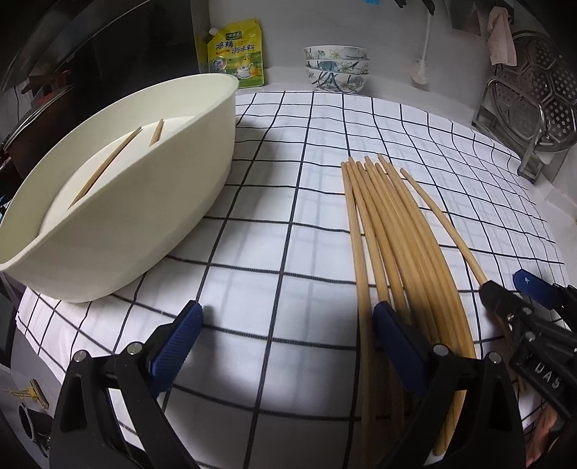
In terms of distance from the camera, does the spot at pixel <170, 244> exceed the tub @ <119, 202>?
Yes.
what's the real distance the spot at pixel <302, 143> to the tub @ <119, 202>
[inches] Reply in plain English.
The direct distance between the spot at pixel <302, 143> and the tub @ <119, 202> works out to 7.7 inches.
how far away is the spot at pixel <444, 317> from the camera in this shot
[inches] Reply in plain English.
The depth of the spot at pixel <444, 317> is 4.1 inches.
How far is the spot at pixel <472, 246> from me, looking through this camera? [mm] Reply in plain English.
The spot at pixel <472, 246> appears at a camera distance of 142 millimetres.
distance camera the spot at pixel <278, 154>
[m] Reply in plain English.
In this image, the depth of the spot at pixel <278, 154> is roughly 0.209 metres.
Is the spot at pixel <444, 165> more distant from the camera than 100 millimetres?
Yes.
